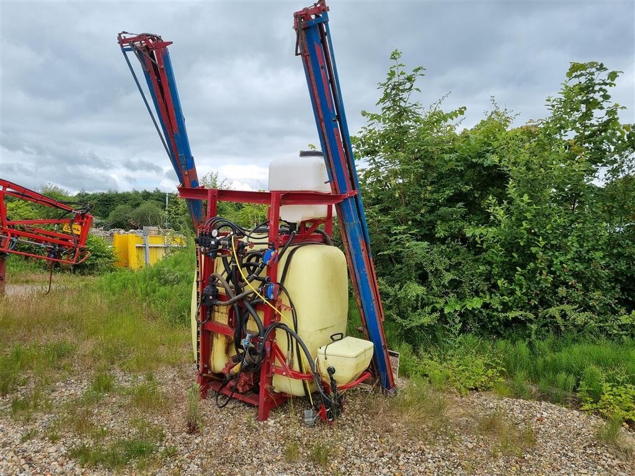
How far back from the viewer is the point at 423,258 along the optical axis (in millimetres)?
5465

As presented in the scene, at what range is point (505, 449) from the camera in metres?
3.15

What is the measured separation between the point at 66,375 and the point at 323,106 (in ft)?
12.9

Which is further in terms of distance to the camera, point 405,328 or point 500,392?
point 405,328

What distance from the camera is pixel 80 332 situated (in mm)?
5676

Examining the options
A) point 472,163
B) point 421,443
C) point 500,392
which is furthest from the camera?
point 472,163

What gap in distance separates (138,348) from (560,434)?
4664 millimetres

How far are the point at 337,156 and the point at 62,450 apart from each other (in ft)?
10.3

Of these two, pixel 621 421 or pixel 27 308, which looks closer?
pixel 621 421

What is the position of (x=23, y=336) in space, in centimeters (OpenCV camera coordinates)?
(-402, 134, 557)

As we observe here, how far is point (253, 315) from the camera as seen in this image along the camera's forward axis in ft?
10.9

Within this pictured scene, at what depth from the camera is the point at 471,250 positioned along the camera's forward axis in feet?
18.9

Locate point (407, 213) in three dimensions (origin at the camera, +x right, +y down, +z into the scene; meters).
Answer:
(1.36, -0.37, 6.16)

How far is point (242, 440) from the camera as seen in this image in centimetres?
322

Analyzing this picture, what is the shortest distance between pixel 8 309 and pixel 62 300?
0.99m

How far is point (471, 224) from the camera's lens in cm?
589

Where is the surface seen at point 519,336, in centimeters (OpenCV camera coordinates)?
(254, 123, 510)

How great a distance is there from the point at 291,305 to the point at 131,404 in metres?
1.83

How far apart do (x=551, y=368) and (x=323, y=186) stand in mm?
3210

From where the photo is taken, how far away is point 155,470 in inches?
112

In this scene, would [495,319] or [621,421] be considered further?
[495,319]

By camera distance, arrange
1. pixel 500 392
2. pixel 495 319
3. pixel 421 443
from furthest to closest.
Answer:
pixel 495 319 > pixel 500 392 > pixel 421 443

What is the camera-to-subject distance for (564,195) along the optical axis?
543 centimetres
